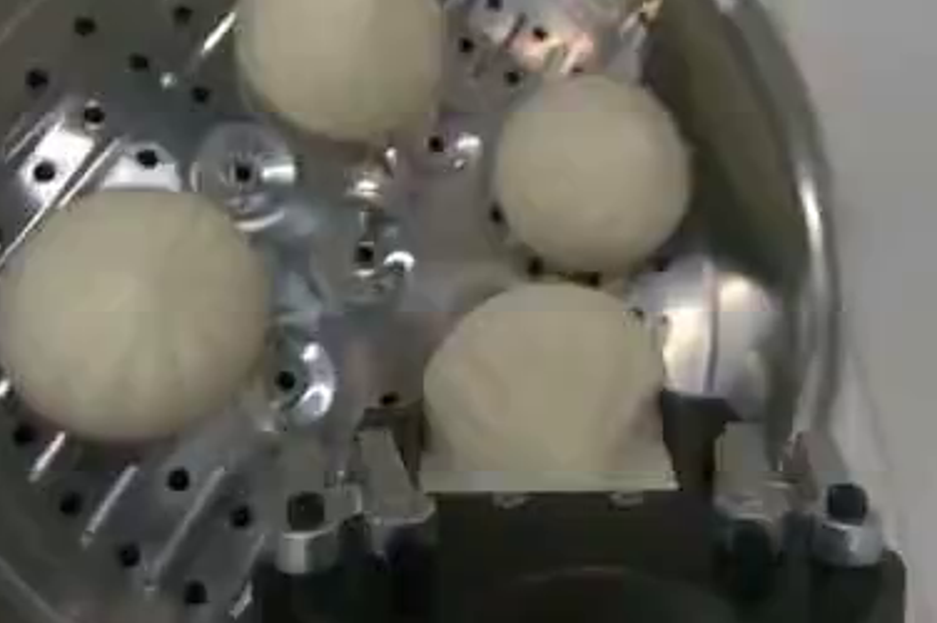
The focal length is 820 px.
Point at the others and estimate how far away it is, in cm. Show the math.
Location: (128, 312)
Edge pixels: (129, 190), (129, 442)
Size in pixels = 442 - 190 = 252 px
True size ≈ 6.9 cm
Distance from the camera = focal length × true size / size in pixels = 820 × 6.9 / 252 = 22.5 cm
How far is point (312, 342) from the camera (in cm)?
27.5
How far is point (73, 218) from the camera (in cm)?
22.1
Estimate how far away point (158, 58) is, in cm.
28.5
